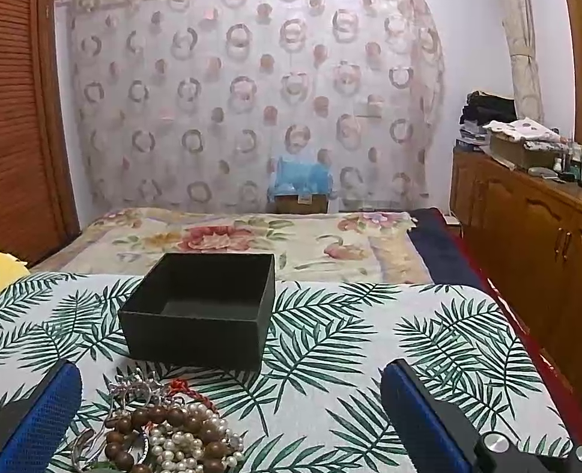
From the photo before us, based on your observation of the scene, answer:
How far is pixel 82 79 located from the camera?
1.968 metres

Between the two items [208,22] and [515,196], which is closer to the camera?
[515,196]

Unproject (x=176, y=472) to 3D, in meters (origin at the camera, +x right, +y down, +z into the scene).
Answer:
(-0.069, 0.153, 0.196)

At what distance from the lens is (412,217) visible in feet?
4.998

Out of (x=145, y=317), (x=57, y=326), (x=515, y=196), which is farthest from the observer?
(x=515, y=196)

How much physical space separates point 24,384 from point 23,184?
111.7 cm

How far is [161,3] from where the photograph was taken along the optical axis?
1.837 meters

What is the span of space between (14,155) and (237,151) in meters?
1.354

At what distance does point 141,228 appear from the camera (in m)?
1.399

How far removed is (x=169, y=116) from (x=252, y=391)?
2121 millimetres

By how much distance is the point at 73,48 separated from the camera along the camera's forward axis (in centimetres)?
188.8

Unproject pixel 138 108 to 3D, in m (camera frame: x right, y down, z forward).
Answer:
(-0.917, -0.813, 2.063)

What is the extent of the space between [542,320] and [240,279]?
56.54 inches

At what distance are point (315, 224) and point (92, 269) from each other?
2.740 ft

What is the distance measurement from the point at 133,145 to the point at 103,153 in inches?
8.93

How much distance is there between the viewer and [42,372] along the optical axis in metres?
0.287

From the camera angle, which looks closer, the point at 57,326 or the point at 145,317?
the point at 145,317

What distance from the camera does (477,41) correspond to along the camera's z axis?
1.892 m

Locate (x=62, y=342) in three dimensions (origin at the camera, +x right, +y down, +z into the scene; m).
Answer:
(-0.245, 0.115, 0.334)

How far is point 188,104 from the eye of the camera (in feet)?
6.804

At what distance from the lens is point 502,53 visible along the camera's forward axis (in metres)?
1.894

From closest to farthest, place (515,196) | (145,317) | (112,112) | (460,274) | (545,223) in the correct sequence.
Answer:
(145,317) < (460,274) < (545,223) < (515,196) < (112,112)

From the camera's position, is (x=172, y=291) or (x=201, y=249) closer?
(x=172, y=291)
